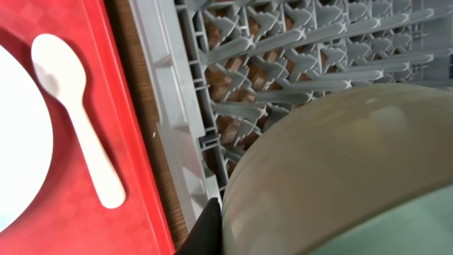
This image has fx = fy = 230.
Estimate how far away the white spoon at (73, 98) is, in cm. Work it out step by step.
Actual size ≈ 15.7 cm
Endpoints: (41, 34), (124, 200)
Size in the image = √((124 − 41)² + (200 − 34)²) = 186 px
Depth = focal length × actual size ÷ size in the image = 230 × 15.7 ÷ 186 = 19.4 cm
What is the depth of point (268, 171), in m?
0.06
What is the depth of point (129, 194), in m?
0.23
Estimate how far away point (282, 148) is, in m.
0.07
